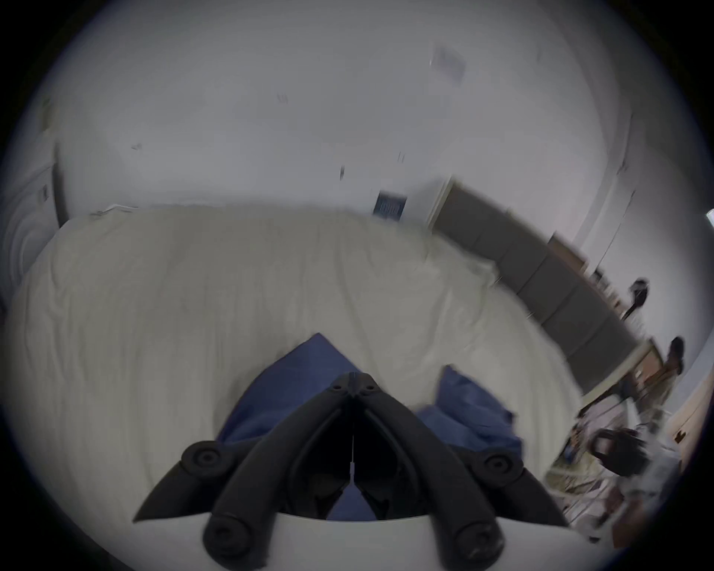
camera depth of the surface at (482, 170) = 109 centimeters
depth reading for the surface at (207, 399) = 22 centimeters
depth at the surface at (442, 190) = 104 centimeters
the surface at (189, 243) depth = 45 centimeters
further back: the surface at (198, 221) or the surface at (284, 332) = The surface at (198, 221)
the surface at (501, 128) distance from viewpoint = 90 centimeters
